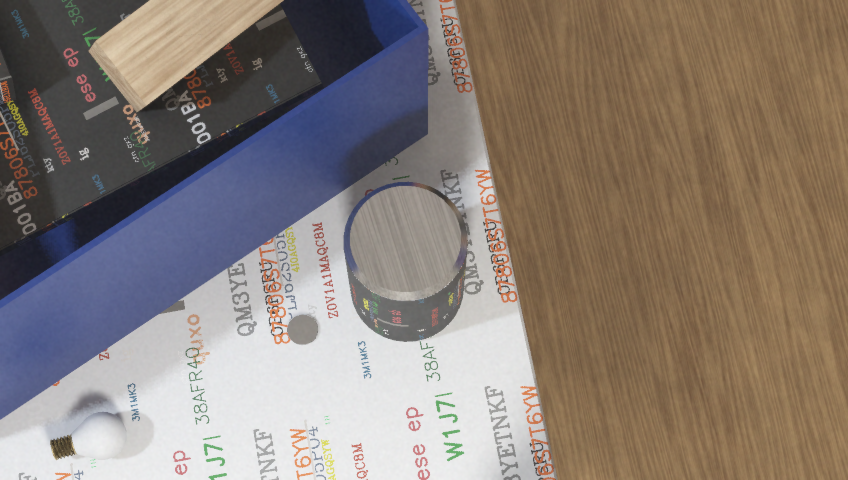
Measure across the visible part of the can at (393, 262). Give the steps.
True size ≈ 7.0 cm
Endpoints: (346, 262), (465, 262)
Apparent size = 465 - 346 = 119 px
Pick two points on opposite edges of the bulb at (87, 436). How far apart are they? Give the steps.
True size ≈ 4.0 cm
Endpoints: (64, 436), (126, 436)
Apparent size = 126 - 64 = 62 px
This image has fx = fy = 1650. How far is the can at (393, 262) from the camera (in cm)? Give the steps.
Depth = focal length * true size / apparent size = 1650 * 7.0 / 119 = 97.1 cm
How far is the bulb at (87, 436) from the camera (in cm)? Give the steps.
Depth = focal length * true size / apparent size = 1650 * 4.0 / 62 = 106.5 cm
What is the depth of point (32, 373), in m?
1.018
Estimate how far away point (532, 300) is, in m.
1.867
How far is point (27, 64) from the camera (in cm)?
101.0
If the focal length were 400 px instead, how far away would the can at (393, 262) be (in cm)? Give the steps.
Depth = focal length * true size / apparent size = 400 * 7.0 / 119 = 23.5 cm
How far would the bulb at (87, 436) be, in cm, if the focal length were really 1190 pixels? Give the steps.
Depth = focal length * true size / apparent size = 1190 * 4.0 / 62 = 76.8 cm
